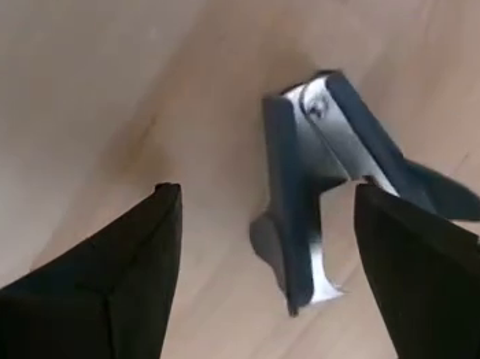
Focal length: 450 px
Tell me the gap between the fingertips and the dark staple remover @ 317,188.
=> 1.3 cm, roughly.
